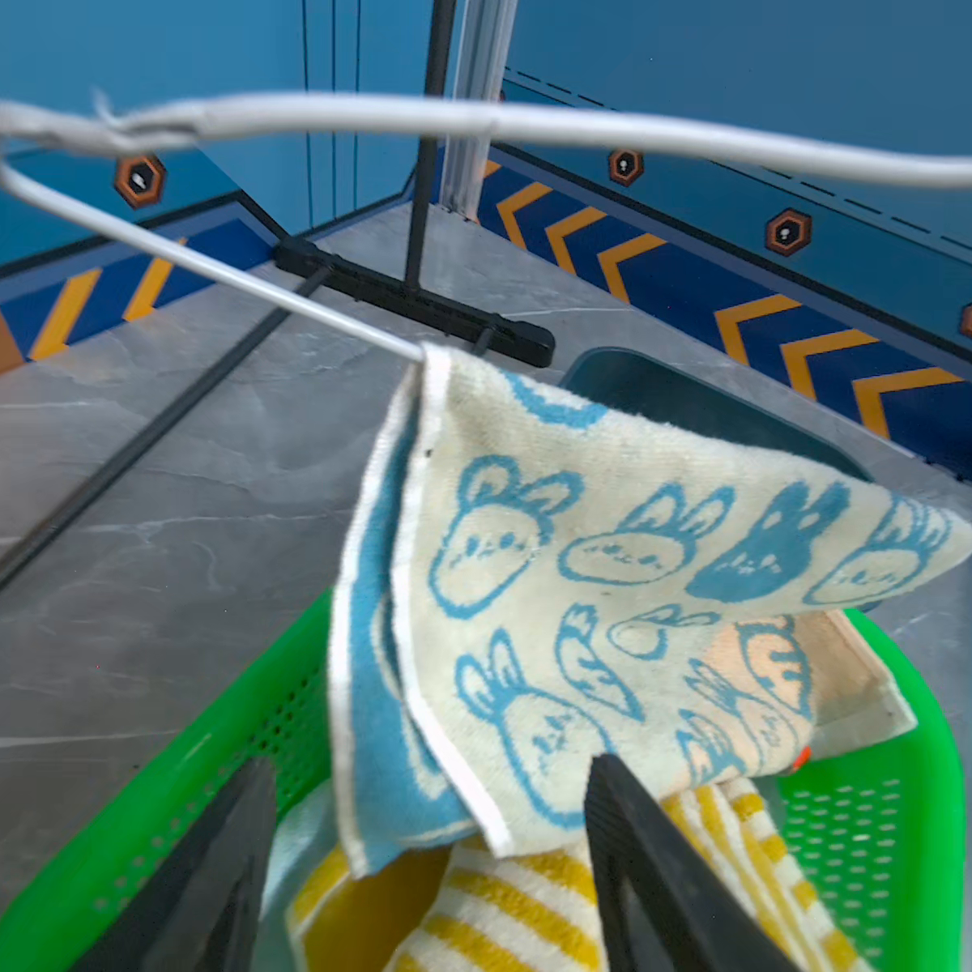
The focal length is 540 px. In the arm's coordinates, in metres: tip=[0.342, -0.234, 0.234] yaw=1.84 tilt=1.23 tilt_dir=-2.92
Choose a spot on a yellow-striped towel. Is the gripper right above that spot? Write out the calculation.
Yellow-striped towel: pixel (513, 913)
Going straight down, the gripper lands at: (381, 921)
Error right in the image ≈ 0.039 m
Error up in the image ≈ -0.004 m
Image right, in the arm's axes = (cos(yaw), sin(yaw)) = (cos(1.84), sin(1.84)) = (-0.266, 0.964)
Image up, in the arm's axes = (-sin(yaw), cos(yaw)) = (-0.964, -0.266)
Move = error right × image right + error up × image up = 0.039 × (-0.266, 0.964) + (-0.004) × (-0.964, -0.266) = (-0.007, 0.039) m
Goal = tip + move = (0.342, -0.234) + (-0.007, 0.039) = (0.335, -0.195) m
Distance to move = √((-0.007)² + 0.039²) = 0.040 m
Lined up (within 0.02 m)? 0.040 ≥ 0.02, so no
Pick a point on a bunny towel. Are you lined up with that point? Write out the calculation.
Bunny towel: pixel (599, 575)
Going straight down, the gripper lands at: (381, 921)
Error right in the image ≈ 0.068 m
Error up in the image ≈ 0.083 m
Image right, in the arm's axes = (cos(yaw), sin(yaw)) = (cos(1.84), sin(1.84)) = (-0.266, 0.964)
Image up, in the arm's axes = (-sin(yaw), cos(yaw)) = (-0.964, -0.266)
Move = error right × image right + error up × image up = 0.068 × (-0.266, 0.964) + 0.083 × (-0.964, -0.266) = (-0.098, 0.043) m
Goal = tip + move = (0.342, -0.234) + (-0.098, 0.043) = (0.244, -0.191) m
Distance to move = √((-0.098)² + 0.043²) = 0.107 m
Lined up (within 0.02 m)? 0.107 ≥ 0.02, so no
